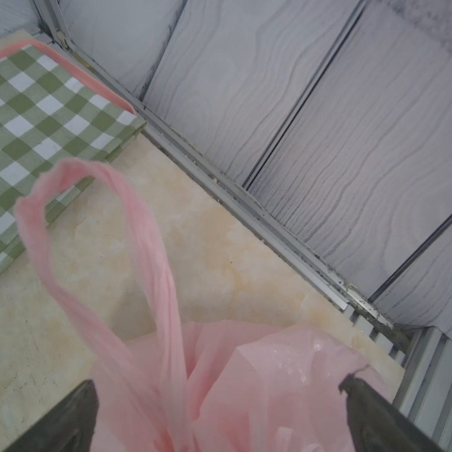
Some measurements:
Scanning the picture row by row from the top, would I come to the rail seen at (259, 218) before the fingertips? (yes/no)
Yes.
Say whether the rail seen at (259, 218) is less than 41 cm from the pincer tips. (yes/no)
Yes.
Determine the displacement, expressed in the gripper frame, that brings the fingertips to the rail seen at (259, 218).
Right by 4.4 cm, down by 4.1 cm, forward by 24.9 cm.
